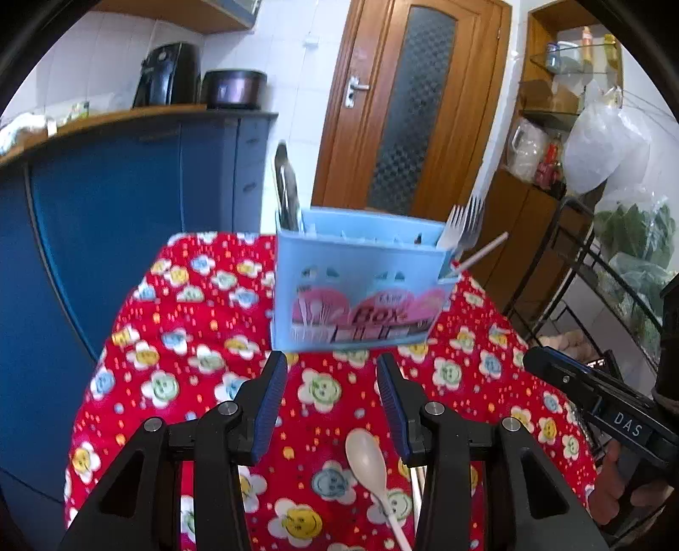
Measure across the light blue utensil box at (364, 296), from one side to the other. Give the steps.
Actual size ≈ 14.2 cm
Edges: (362, 348), (369, 212)
Size in pixels = √((369 − 362)² + (348 − 212)²) = 136 px
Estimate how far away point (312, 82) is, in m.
1.029
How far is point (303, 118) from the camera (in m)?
1.154
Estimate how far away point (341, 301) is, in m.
0.228
